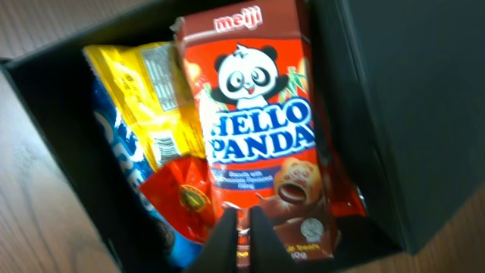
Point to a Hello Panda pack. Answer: (258, 130)
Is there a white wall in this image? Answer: No
